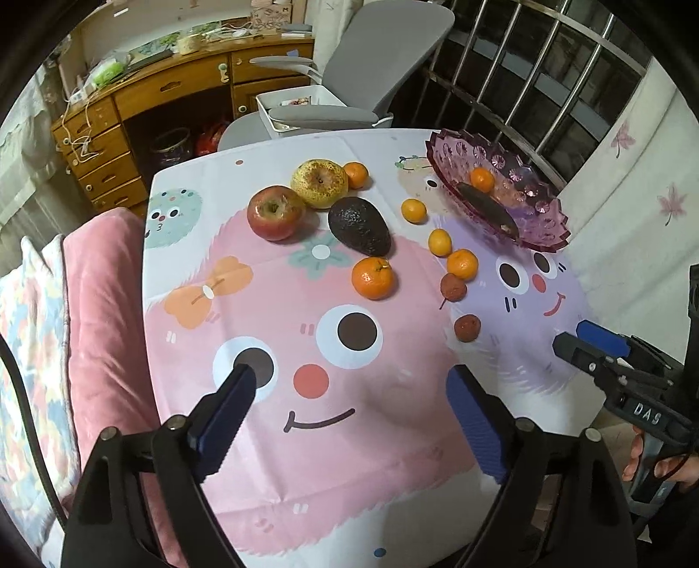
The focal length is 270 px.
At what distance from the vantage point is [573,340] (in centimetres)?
13.6

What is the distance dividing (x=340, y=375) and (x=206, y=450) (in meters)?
0.193

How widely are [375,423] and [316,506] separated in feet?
0.337

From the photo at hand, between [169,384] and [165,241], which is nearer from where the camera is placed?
[169,384]

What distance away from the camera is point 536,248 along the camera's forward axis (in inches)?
10.93

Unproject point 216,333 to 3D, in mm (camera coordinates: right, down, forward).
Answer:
(-135, 38, 252)

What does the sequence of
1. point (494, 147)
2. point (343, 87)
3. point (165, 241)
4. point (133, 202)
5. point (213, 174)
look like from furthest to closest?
point (133, 202)
point (343, 87)
point (494, 147)
point (213, 174)
point (165, 241)

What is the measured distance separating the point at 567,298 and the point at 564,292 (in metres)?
0.013

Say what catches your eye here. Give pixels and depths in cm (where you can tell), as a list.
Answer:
- pink cushion (104, 306)
- dark avocado (358, 226): 27.9 cm
- yellow pear (320, 184): 30.2 cm
- grey office chair (349, 88): 62.3 cm
- wooden desk (174, 96): 65.6 cm
- red apple (275, 213): 27.0 cm

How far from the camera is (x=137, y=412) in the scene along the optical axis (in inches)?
13.30

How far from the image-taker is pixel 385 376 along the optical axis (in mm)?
258

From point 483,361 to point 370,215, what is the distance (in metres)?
0.211

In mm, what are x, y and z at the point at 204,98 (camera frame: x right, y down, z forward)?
(-708, -981, 916)

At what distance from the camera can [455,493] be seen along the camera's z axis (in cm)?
20.9

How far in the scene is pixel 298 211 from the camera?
28.4 centimetres

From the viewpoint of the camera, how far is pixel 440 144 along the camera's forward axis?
0.369 m

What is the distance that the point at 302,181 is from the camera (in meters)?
0.297

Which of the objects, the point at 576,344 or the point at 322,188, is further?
the point at 322,188
